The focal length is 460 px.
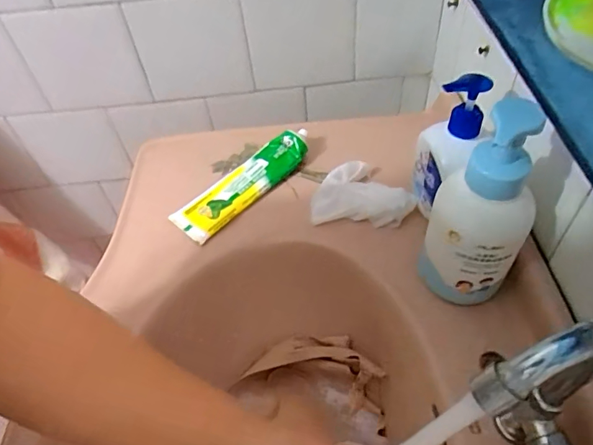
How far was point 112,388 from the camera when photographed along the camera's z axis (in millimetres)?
316

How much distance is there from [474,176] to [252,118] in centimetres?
43.1

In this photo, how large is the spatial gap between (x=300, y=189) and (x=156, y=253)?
0.18m

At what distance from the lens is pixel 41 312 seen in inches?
11.87

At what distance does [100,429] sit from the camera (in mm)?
314

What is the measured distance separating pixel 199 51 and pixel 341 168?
30.5cm

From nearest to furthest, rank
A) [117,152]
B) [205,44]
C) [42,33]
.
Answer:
[42,33] < [205,44] < [117,152]

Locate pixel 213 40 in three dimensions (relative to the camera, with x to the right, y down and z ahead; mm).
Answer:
(-117, -257, 660)

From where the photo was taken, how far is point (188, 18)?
0.64 meters

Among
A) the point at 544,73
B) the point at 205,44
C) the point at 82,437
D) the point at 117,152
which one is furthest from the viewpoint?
the point at 117,152

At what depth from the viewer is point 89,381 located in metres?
0.31

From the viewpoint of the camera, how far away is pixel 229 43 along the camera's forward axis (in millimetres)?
655

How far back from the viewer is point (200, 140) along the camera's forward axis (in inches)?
24.33

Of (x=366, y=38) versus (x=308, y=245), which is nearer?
(x=308, y=245)

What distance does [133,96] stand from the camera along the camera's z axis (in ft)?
2.25

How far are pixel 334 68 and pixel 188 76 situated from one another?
0.22 metres

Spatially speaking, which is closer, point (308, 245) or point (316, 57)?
point (308, 245)

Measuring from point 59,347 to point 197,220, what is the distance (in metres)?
0.24

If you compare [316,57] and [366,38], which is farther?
[316,57]

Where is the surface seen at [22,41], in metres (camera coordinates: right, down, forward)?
(-0.353, -0.233, 0.609)

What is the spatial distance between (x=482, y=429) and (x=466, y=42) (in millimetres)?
469

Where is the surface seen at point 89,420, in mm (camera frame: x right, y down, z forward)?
(-137, 131, 312)

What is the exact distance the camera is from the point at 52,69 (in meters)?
0.64
